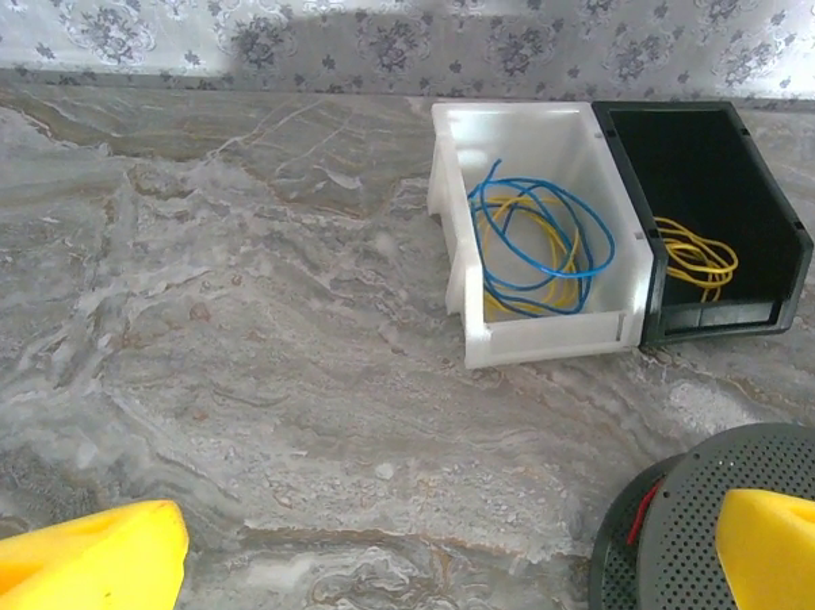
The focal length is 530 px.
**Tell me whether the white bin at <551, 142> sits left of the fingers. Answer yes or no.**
no

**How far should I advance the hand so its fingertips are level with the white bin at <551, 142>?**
The forward offset of the white bin at <551, 142> from the gripper's fingertips along the gripper's pointing direction is 35.9 cm.

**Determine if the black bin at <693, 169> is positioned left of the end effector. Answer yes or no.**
no

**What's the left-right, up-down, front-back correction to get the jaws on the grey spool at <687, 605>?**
To touch the grey spool at <687, 605>, the robot must shift its gripper 11.6 cm to the right, 15.9 cm down and 10.3 cm forward.

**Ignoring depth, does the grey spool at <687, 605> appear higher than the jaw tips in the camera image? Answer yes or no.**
No.

